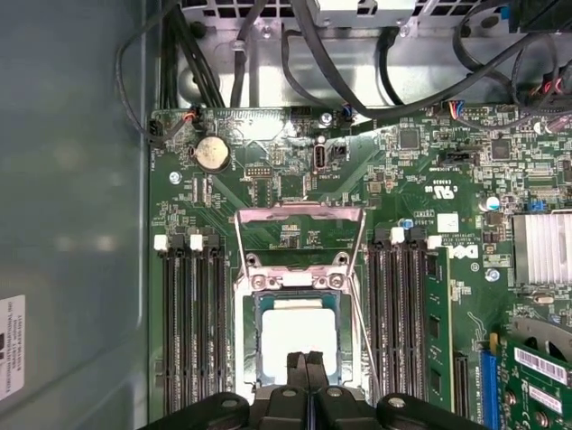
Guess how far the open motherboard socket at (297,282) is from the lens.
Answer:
21.4 cm
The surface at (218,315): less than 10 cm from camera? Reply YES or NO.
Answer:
NO
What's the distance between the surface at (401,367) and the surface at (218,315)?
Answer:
11.5 cm
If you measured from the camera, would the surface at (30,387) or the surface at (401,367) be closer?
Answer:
The surface at (30,387)
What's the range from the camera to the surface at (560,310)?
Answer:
22.0 cm
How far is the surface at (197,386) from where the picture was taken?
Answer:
21.2 cm
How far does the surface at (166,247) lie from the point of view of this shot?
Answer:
20.3 cm
